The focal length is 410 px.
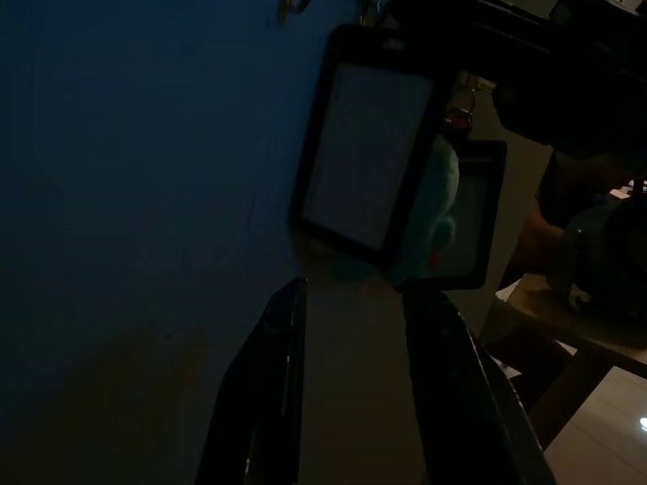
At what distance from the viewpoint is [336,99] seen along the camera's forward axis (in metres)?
0.20

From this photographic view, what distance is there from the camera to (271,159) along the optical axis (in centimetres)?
20.0

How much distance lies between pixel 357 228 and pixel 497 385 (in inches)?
5.46

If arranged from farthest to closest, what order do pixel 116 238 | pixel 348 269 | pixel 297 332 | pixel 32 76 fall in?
pixel 348 269
pixel 116 238
pixel 32 76
pixel 297 332

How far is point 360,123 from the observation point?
197mm

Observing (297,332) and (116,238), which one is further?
(116,238)

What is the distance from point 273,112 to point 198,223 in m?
0.06

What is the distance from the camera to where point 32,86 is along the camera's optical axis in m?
0.13

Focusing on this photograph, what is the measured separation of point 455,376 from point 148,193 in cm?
14.0

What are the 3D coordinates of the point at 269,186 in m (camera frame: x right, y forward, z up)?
(-0.027, 0.205, 0.029)

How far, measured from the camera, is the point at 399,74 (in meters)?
0.18

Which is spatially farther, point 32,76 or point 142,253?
point 142,253

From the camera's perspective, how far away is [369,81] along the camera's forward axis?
0.624ft

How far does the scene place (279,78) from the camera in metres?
0.19

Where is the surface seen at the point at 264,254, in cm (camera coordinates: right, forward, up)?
(-3.1, 21.6, -0.6)

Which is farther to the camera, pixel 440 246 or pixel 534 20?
pixel 440 246

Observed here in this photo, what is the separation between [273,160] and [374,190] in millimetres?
52

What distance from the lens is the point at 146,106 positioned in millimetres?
151

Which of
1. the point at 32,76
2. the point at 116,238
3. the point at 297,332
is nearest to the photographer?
the point at 297,332

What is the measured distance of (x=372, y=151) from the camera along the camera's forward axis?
196mm

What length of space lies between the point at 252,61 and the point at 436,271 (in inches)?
6.77

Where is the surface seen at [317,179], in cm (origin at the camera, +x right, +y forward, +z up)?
(-0.3, 21.1, 3.3)

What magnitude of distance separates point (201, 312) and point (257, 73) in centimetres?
11.6
